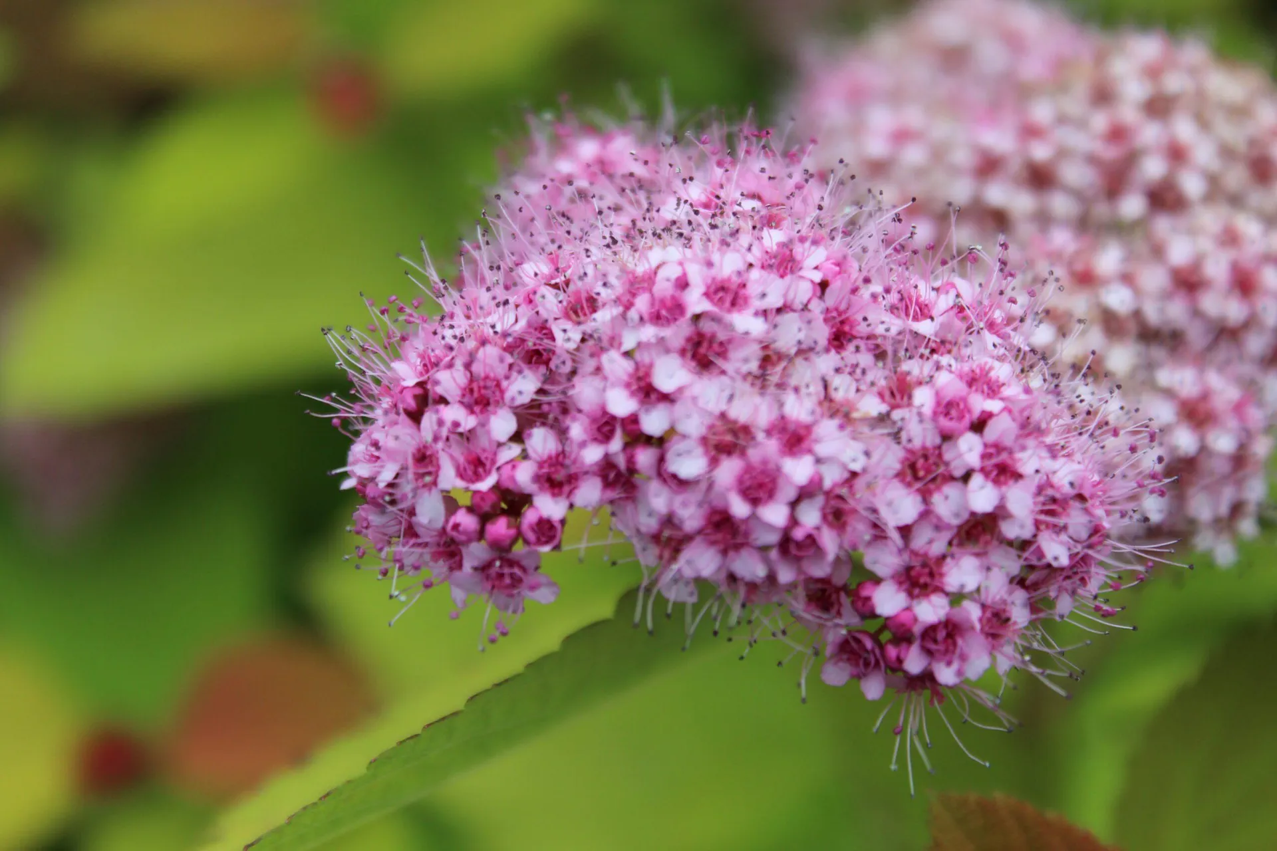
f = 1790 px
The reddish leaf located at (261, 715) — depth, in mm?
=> 174
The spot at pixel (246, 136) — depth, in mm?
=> 186
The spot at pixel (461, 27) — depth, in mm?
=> 179
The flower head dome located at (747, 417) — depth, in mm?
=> 116
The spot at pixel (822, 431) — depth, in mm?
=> 116
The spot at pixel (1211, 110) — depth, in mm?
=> 146
